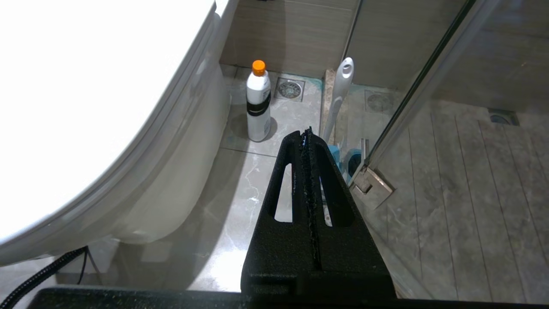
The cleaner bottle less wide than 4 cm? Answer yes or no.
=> No.
